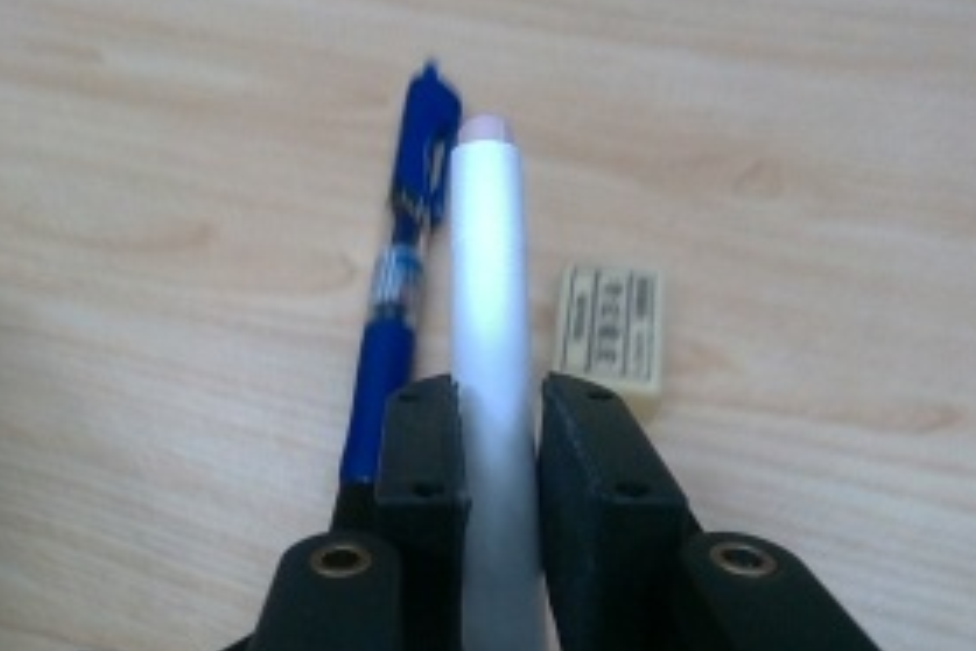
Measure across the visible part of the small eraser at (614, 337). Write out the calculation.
True span: about 2.2 cm
Edges: (554, 337), (662, 337)
Apparent span = 662 - 554 = 108 px
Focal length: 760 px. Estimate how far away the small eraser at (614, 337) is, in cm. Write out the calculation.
Depth = focal length * true span / apparent span = 760 * 2.2 / 108 = 15.5 cm
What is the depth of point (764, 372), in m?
0.16
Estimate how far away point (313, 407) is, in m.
0.17
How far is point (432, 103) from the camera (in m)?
0.20
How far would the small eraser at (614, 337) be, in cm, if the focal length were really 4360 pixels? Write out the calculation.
Depth = focal length * true span / apparent span = 4360 * 2.2 / 108 = 88.8 cm
